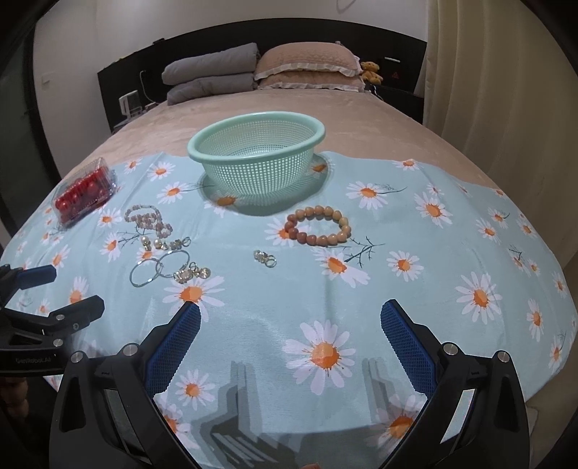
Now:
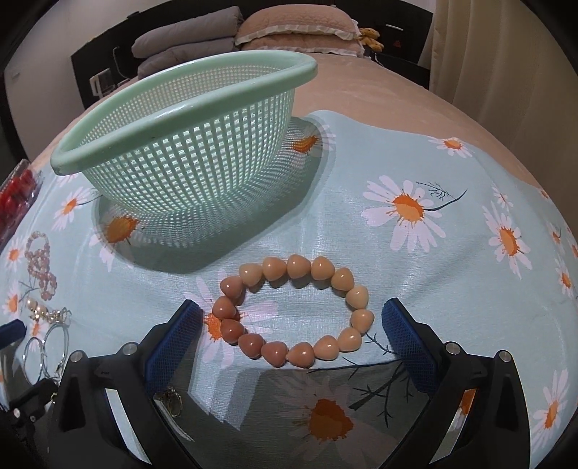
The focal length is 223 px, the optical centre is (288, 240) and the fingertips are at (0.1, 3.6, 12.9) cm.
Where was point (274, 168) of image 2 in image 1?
[304, 178]
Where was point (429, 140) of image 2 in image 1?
[392, 162]
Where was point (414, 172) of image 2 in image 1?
[375, 179]
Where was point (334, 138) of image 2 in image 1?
[334, 166]
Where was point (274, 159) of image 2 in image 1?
[304, 174]
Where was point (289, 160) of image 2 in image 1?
[312, 175]
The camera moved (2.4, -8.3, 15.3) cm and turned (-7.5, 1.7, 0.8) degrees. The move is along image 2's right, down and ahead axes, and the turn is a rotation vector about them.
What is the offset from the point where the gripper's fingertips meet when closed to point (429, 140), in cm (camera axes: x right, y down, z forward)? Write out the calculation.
In image 1: (392, 162)
Lens distortion: too large to triangulate
Estimated depth ~ 19.0 cm
Right of the camera ~ 15.5 cm
Down from the camera ~ -11.0 cm
Offset = (right, down, depth) - fingertips = (15.5, -11.0, 19.0) - (0.1, 3.6, 12.9) = (15.4, -14.6, 6.1) cm
If I closed now, would that point be between the fingertips? no
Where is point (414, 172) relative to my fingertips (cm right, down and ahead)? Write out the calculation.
In image 1: (375, 179)
Lens distortion: too large to triangulate
Estimated depth ~ 14.9 cm
Right of the camera ~ 9.9 cm
Down from the camera ~ -5.3 cm
Offset = (right, down, depth) - fingertips = (9.9, -5.3, 14.9) - (0.1, 3.6, 12.9) = (9.8, -8.9, 2.0) cm
If I closed now, would that point be between the fingertips? no
